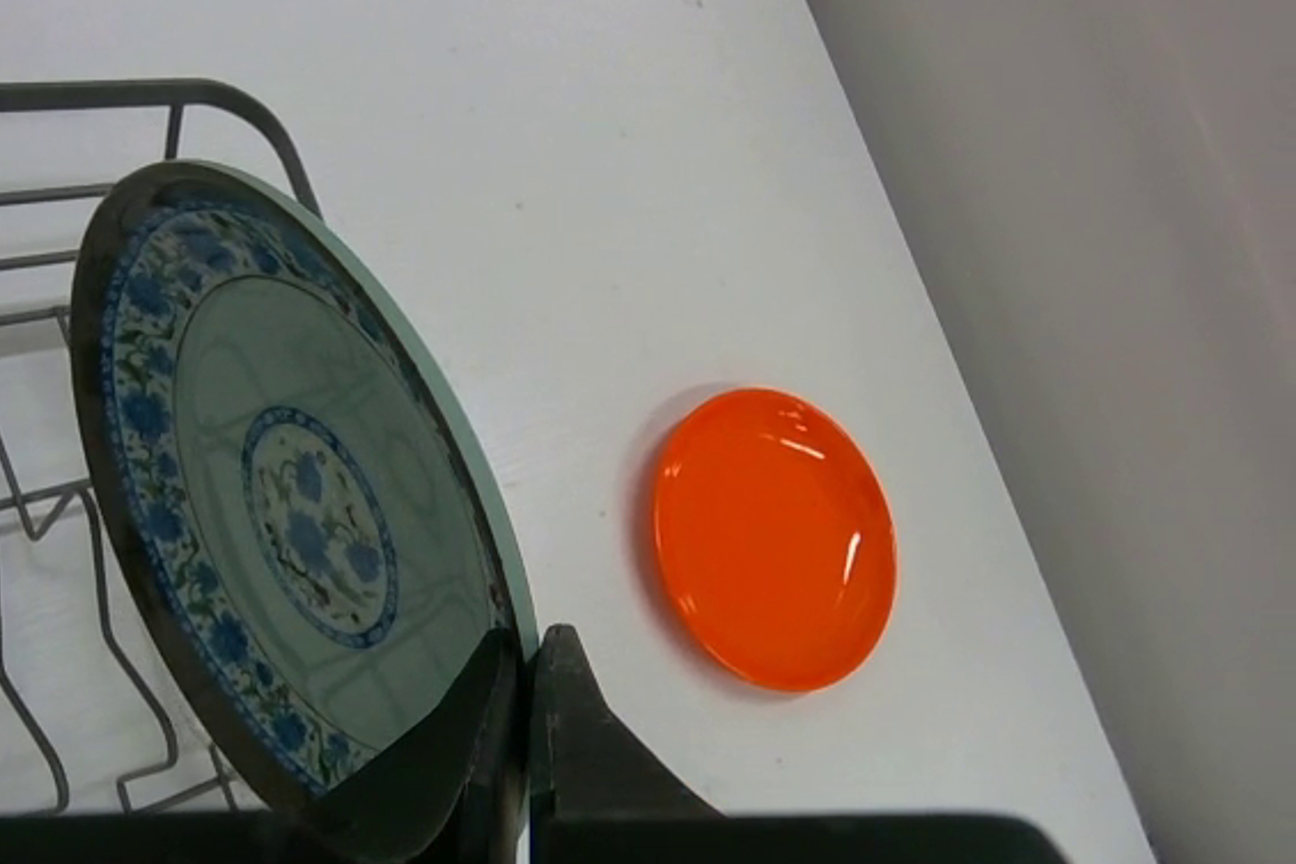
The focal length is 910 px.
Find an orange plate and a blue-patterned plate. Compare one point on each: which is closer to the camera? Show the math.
Orange plate: pixel (774, 537), depth: about 45.6 cm
Blue-patterned plate: pixel (299, 514), depth: about 18.3 cm
Comparison: 18.3 < 45.6
Closer: blue-patterned plate
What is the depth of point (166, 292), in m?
0.177
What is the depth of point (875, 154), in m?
0.622
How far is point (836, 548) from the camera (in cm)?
47.2
